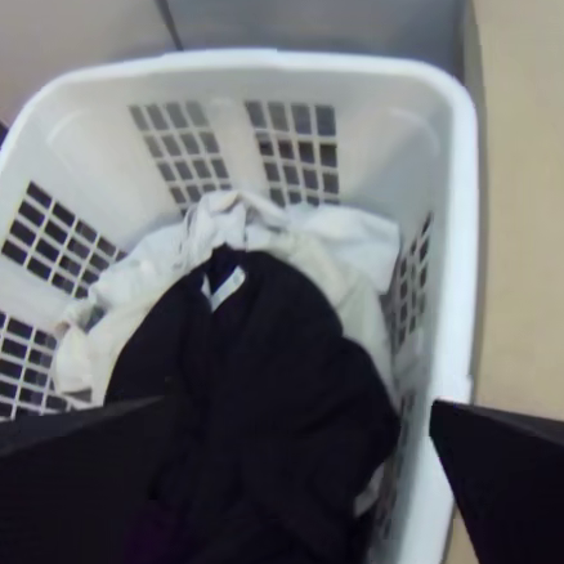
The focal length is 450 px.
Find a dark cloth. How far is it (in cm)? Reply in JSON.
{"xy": [289, 421], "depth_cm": 28.4}
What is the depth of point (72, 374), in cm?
40.0
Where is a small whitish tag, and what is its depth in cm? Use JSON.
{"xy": [233, 283], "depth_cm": 35.9}
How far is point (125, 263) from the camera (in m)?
0.474
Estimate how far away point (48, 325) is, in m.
0.417
